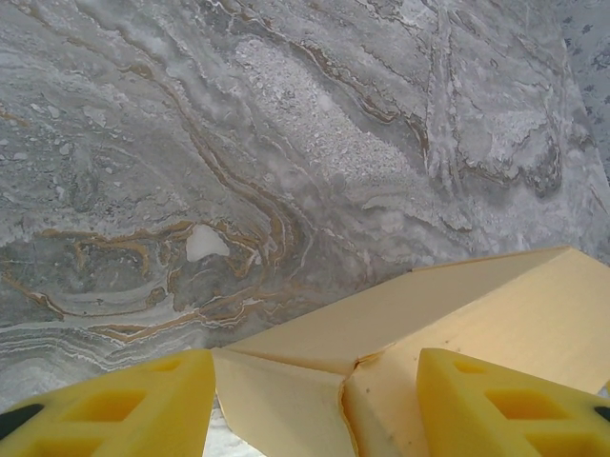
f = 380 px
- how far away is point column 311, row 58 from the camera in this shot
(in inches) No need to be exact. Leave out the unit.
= 10
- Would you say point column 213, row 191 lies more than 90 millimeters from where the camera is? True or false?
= true
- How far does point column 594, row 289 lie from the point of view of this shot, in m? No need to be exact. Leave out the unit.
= 0.16
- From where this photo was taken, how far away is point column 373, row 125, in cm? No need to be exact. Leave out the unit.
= 27
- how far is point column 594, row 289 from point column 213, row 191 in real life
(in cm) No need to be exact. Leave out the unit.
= 18
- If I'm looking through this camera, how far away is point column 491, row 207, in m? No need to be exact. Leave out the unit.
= 0.34
